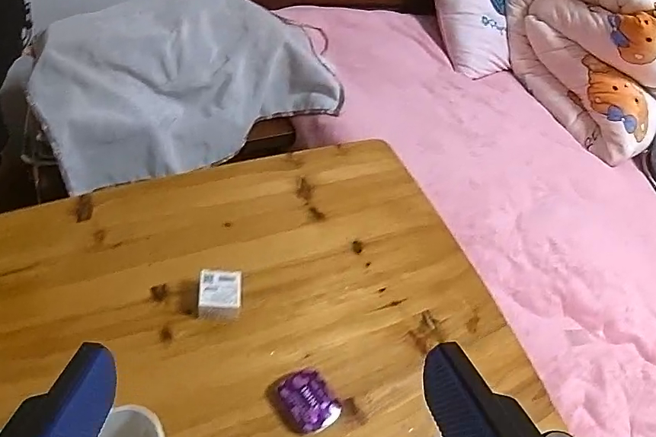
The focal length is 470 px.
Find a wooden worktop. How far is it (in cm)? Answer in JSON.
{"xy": [340, 250], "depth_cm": 50.2}
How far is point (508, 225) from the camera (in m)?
0.710
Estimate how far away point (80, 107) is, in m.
0.671
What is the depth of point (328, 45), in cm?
90.9
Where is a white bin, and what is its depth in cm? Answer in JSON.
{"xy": [154, 429], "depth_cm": 29.3}
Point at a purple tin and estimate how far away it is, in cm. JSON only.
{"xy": [308, 403], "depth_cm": 37.9}
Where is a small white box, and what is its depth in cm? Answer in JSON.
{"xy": [220, 293], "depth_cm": 42.0}
